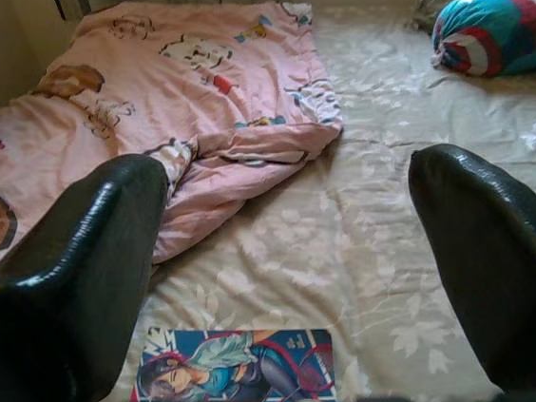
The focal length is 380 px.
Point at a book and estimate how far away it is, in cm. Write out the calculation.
Pixel: (238, 366)
Endpoints: (138, 367), (334, 369)
Size in the image = sqrt((334 - 138)^2 + (369 - 367)^2) = 196 px
Physical size ≈ 15.2 cm
Distance from the camera = focal length * physical size / size in the image = 380 * 15.2 / 196 = 29.5 cm
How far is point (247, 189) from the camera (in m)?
0.419
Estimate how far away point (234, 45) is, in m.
0.751
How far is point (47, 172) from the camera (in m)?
0.440
